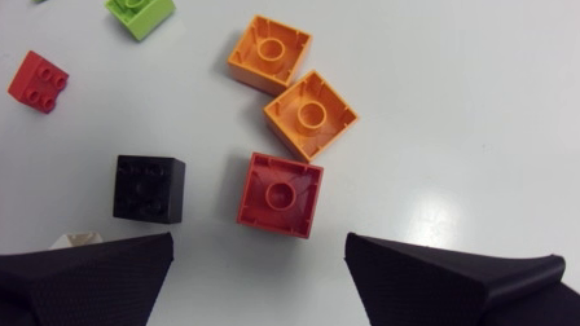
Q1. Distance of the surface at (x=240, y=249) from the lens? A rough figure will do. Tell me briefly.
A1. Looks like 6 in.

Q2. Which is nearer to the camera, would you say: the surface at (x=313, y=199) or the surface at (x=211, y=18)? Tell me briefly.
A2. The surface at (x=313, y=199) is closest.

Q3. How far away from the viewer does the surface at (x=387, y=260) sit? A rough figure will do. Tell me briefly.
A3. I'd estimate 3 in.

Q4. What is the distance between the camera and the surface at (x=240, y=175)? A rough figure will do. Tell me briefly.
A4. Estimated at 6 in.

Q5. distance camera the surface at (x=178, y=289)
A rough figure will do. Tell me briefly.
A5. The camera is 5 in from the surface at (x=178, y=289).

